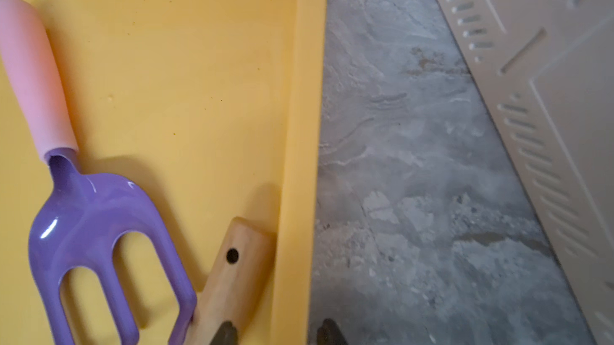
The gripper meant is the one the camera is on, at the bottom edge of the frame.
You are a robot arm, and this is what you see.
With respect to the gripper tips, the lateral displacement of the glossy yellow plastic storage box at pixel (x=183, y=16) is 5.7 centimeters left.
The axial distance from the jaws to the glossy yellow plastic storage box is 12.0 centimeters.
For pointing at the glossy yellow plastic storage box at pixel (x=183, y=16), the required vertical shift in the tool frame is up.
